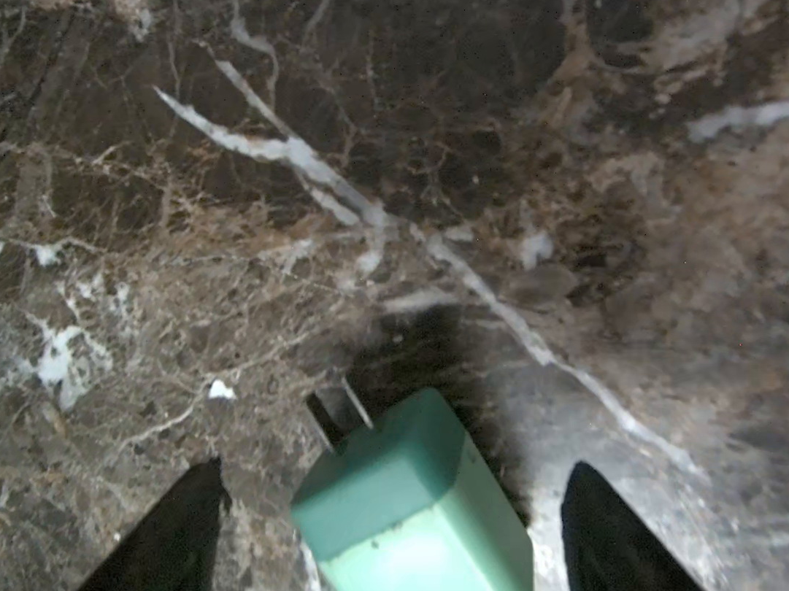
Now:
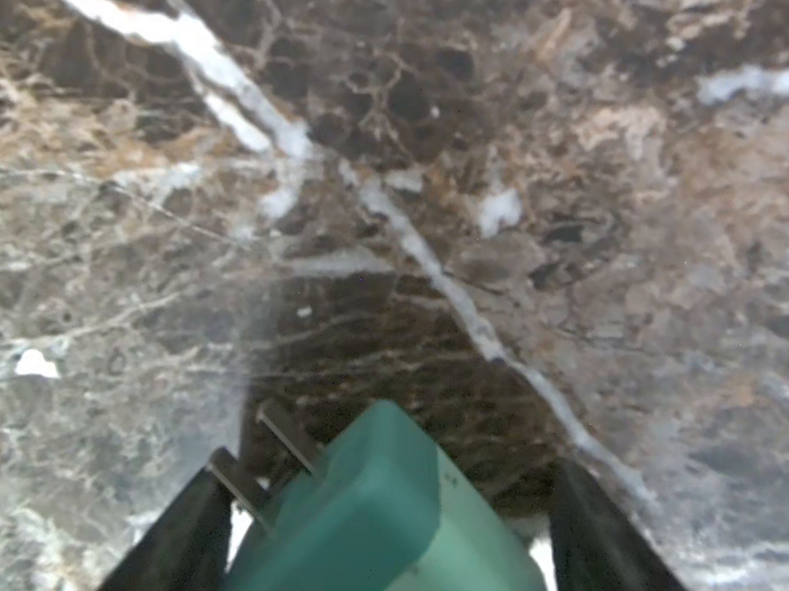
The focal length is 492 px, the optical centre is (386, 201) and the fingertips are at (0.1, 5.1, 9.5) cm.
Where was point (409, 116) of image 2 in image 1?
[456, 185]
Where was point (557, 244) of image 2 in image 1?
[586, 269]
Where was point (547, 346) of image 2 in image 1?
[590, 351]
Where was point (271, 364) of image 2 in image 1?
[378, 379]
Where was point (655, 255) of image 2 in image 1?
[672, 270]
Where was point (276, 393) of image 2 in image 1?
[385, 401]
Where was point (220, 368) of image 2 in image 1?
[344, 385]
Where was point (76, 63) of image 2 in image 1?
[225, 181]
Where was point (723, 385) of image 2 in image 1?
[751, 373]
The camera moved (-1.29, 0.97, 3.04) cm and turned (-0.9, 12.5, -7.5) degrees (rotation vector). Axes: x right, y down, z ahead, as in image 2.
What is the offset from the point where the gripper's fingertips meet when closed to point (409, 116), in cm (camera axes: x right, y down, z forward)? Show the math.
Match in image 1: (456, 185)
Lens distortion: small
With the camera's turn undone = (456, 185) rotated by (0.9, -12.5, 7.5) degrees = (350, 180)
Parallax in y = 180 - 116 = 64 px
Pixels from centre = 180 - 201 = -21 px
Depth = (focal length * move down - pixels from centre * move ahead) / parallax = (492 * 0.97 - (-21) * 3.04) / 64 = (477.24 - (-63.84)) / 64 = 541.08 / 64 = 8.5 cm
Right of the camera = (x - centre x) * depth / focal length = (409 - 386) * 8.5 / 492 = 0.4 cm
Down from the camera = (y - centre y) * depth / focal length = (116 - 201) * 8.5 / 492 = -1.5 cm
From the fingertips = (right, down, depth) - fingertips = (0.4, -1.5, 8.5) - (0.1, 5.1, 9.5) = (0.3, -6.6, -1.0) cm
Between the fingers? no
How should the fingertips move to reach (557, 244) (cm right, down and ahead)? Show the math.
Match in image 1: (586, 269)
Lens distortion: small
With the camera's turn undone = (586, 269) rotated by (0.9, -12.5, 7.5) degrees = (460, 275)
Parallax in x = 460 - 557 = -97 px
Pixels from centre = 460 - 386 = 74 px
Depth = (focal length * move right - pixels from centre * move ahead) / parallax = (492 * (-1.29) - 74 * 3.04) / (-97) = (-634.68 - 224.96) / (-97) = -859.64 / (-97) = 8.9 cm
Right of the camera = (x - centre x) * depth / focal length = (557 - 386) * 8.9 / 492 = 3.1 cm
Down from the camera = (y - centre y) * depth / focal length = (244 - 201) * 8.9 / 492 = 0.8 cm
From the fingertips = (right, down, depth) - fingertips = (3.1, 0.8, 8.9) - (0.1, 5.1, 9.5) = (3.0, -4.3, -0.6) cm
Between the fingers? no
